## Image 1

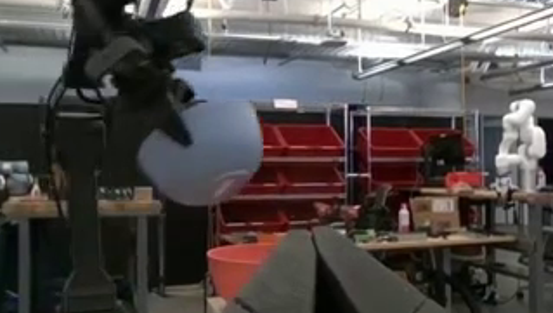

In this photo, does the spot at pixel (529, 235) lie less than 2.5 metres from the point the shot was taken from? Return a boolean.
False
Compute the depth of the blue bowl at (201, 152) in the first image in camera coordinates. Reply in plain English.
Close to 0.60 metres.
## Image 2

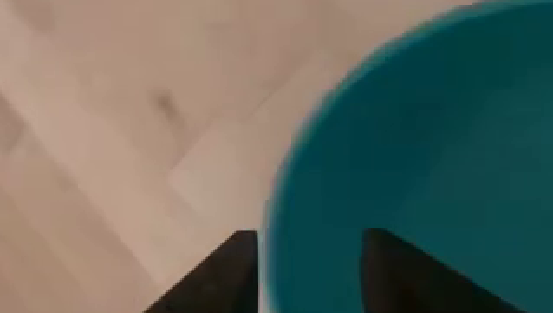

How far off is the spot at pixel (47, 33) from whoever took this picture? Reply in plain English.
About 0.27 metres.
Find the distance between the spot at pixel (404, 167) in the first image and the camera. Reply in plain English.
Close to 4.99 metres.
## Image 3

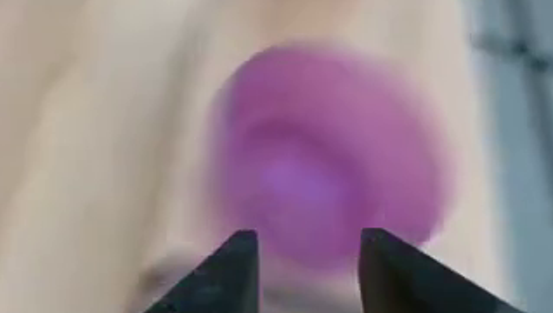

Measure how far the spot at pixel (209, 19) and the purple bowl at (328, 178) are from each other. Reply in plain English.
Looks like 0.12 metres.
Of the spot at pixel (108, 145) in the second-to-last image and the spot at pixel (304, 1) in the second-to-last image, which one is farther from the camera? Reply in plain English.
I'd go with the spot at pixel (108, 145) in the second-to-last image.
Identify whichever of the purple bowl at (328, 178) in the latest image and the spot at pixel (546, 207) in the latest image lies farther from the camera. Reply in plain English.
It would be the spot at pixel (546, 207) in the latest image.
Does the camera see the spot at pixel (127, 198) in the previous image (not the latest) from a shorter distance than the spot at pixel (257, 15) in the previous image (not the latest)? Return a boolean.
False
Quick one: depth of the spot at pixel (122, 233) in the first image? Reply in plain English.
Roughly 3.45 metres.
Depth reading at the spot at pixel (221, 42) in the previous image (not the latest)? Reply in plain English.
0.23 metres, roughly.
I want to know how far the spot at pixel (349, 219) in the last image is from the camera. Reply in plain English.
That's 0.29 metres.
